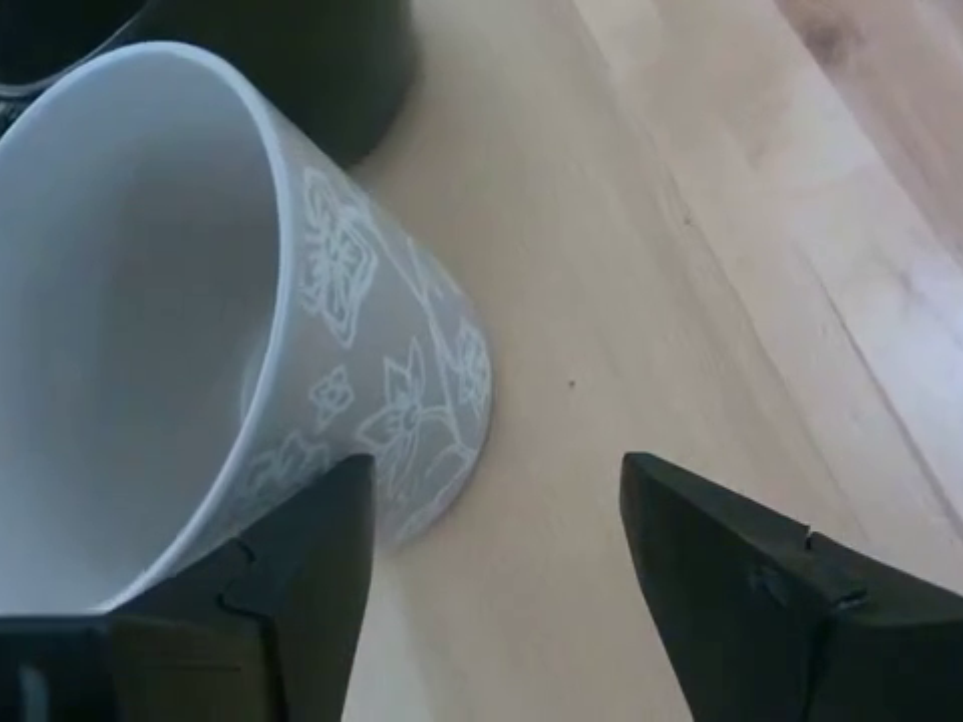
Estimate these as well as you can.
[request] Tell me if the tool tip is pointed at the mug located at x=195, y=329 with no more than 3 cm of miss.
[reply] No.
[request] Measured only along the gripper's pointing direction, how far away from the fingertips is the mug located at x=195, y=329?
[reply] Approx. 6.4 cm.
